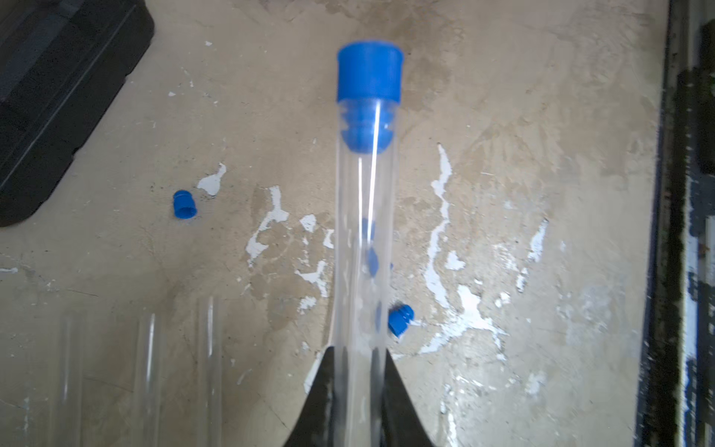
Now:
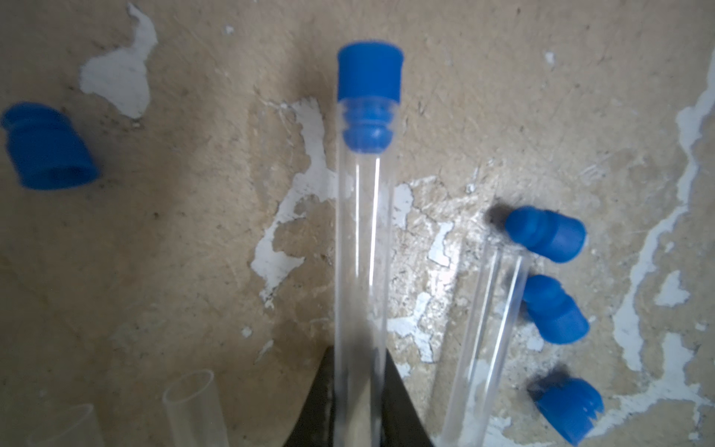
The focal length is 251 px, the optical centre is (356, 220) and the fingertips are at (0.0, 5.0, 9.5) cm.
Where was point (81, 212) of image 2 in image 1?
[185, 228]
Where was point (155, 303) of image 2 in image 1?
[203, 265]
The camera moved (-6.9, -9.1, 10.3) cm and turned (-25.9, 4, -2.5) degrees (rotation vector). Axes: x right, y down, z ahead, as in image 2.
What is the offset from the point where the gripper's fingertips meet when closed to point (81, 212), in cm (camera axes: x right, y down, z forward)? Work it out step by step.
Match in image 1: (185, 228)
Lens distortion: small
With the camera's turn undone = (185, 228) rotated by (25.9, -4, 2.5) degrees = (140, 95)
Disparity in y = 95 - 212 = -117 px
Pixels from centre = 95 - 220 = -125 px
Depth = (focal length * move down - pixels from centre * move ahead) / disparity = (251 * (-9.1) - (-125) * 10.3) / (-117) = (-2284.1 - (-1287.5)) / (-117) = -996.6 / (-117) = 8.5 cm
Right of the camera = (x - centre x) * depth / focal length = (81 - 356) * 8.5 / 251 = -9.3 cm
Down from the camera = (y - centre y) * depth / focal length = (212 - 220) * 8.5 / 251 = -0.3 cm
From the fingertips = (right, down, depth) - fingertips = (-9.3, -0.3, 8.5) - (0.0, 5.0, 9.5) = (-9.3, -5.3, -1.0) cm
Is that point where the fingertips would close? no
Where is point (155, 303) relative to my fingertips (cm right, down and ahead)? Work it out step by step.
Match in image 1: (203, 265)
Lens distortion: small
With the camera's turn undone = (203, 265) rotated by (25.9, -4, 2.5) degrees = (173, 141)
Disparity in y = 141 - 303 = -162 px
Pixels from centre = 141 - 220 = -79 px
Depth = (focal length * move down - pixels from centre * move ahead) / disparity = (251 * (-9.1) - (-79) * 10.3) / (-162) = (-2284.1 - (-813.7)) / (-162) = -1470.4 / (-162) = 9.1 cm
Right of the camera ~ -7.3 cm
Down from the camera ~ 2.8 cm
From the fingertips = (right, down, depth) - fingertips = (-7.3, 2.8, 9.1) - (0.0, 5.0, 9.5) = (-7.3, -2.2, -0.4) cm
Is that point where the fingertips would close? no
